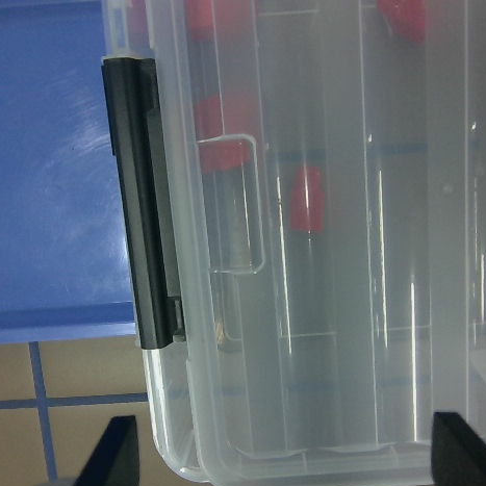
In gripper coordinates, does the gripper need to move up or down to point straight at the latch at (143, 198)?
Up
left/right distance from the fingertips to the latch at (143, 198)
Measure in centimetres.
Left by 7.3 cm
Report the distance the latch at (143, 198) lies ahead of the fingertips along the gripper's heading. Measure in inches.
5.3 in
